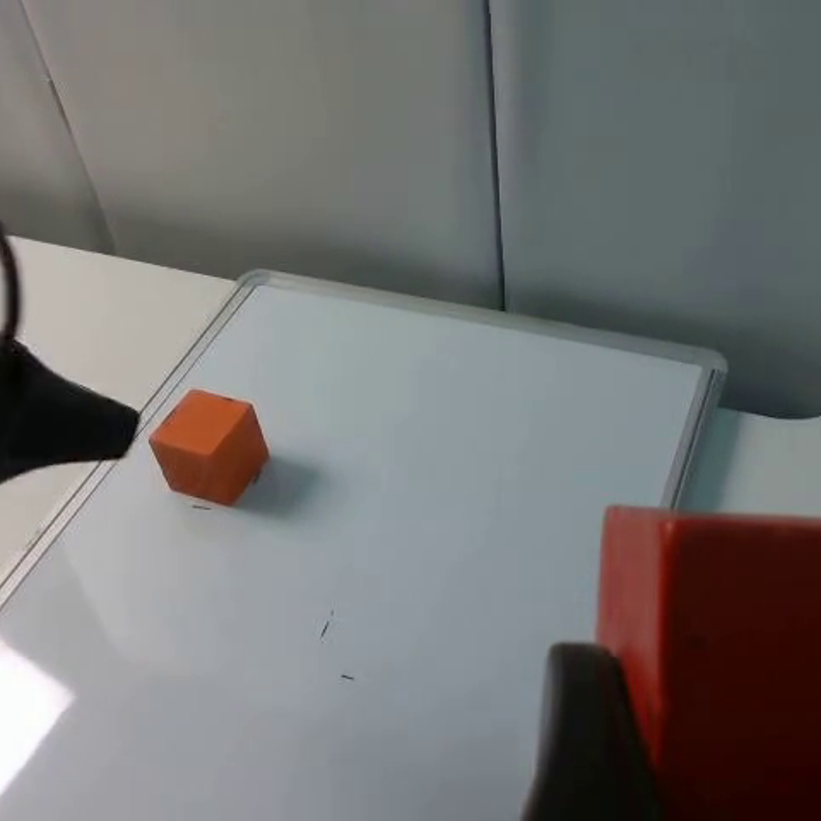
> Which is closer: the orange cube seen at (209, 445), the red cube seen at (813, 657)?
The red cube.
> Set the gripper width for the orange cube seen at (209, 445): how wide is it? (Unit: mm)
70 millimetres.
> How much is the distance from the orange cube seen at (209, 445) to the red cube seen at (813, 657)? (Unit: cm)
59.1 centimetres.
